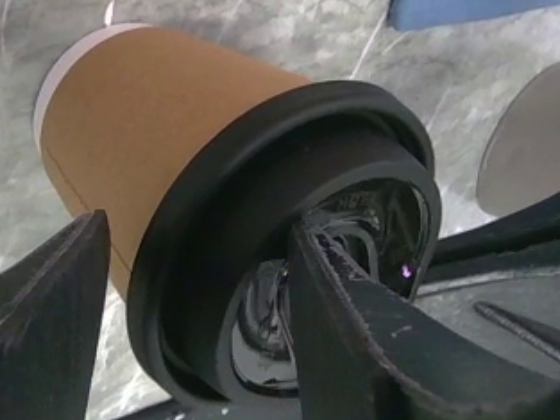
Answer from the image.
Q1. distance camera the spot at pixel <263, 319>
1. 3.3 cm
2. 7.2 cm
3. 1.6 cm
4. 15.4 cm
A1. 4

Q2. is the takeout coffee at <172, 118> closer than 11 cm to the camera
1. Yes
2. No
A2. 2

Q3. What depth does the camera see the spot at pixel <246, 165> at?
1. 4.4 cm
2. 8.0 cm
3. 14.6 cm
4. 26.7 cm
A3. 3

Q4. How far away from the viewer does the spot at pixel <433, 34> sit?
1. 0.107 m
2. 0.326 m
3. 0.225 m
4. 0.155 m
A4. 2

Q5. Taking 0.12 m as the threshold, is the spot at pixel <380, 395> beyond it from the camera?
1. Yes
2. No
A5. 2

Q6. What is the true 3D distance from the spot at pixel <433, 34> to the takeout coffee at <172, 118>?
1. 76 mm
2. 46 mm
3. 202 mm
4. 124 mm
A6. 3

